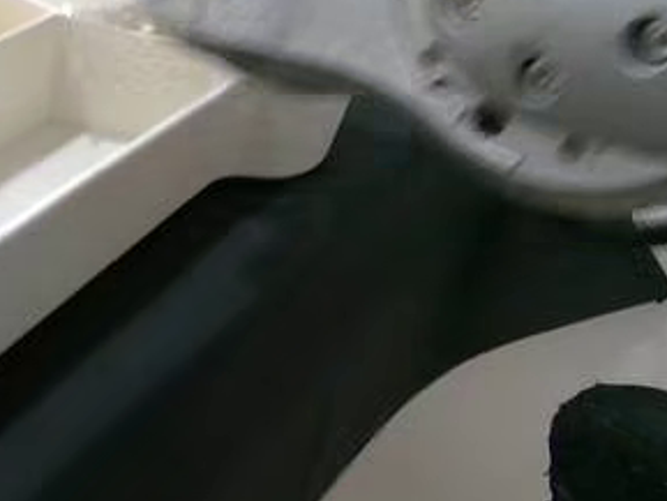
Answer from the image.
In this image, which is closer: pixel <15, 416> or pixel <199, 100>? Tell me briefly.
Pixel <15, 416> is closer to the camera.
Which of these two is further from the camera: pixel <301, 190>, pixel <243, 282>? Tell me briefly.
Pixel <301, 190> is the farther one.
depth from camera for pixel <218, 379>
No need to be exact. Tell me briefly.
It's 22 centimeters away.
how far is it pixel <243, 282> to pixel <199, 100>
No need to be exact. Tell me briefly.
About 5 centimeters.
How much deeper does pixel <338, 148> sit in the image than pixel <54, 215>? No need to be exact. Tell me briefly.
By about 12 centimeters.
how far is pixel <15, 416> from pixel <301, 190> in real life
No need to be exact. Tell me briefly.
I'd say 12 centimeters.
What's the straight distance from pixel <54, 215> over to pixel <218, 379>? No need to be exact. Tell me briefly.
~6 centimeters
